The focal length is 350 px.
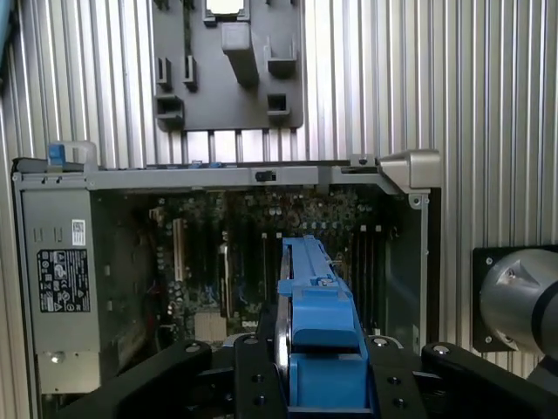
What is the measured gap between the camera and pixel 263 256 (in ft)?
1.603

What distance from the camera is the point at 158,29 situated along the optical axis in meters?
0.479

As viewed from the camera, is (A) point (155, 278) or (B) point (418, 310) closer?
(B) point (418, 310)

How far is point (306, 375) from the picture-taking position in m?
0.101

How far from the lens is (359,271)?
1.616 feet

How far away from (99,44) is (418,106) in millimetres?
463

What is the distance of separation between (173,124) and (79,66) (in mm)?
162

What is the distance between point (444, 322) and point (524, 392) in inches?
19.36

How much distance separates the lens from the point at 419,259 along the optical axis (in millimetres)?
349

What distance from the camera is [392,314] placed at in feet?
1.544

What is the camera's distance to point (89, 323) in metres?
0.348

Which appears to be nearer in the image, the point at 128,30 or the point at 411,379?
the point at 411,379

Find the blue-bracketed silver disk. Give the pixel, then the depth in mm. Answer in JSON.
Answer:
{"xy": [318, 298], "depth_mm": 118}

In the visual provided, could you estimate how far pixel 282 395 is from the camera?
8.7 cm

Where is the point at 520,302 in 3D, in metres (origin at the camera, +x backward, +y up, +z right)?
(-0.452, -0.117, 0.320)

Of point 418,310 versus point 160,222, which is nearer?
point 418,310

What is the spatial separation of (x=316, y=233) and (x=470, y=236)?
0.763 feet

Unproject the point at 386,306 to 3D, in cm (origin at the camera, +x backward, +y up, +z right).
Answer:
(-49.1, -13.2, 15.4)
